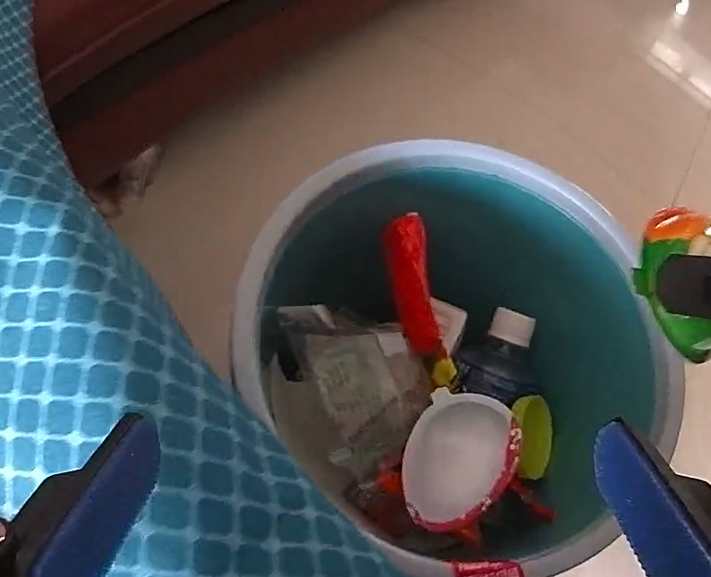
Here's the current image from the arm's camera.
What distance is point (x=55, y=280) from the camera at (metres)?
0.157 metres
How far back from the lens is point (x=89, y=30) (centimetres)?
41.8 centimetres
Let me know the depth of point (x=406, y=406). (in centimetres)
27.0 centimetres
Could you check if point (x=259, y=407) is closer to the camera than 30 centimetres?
Yes
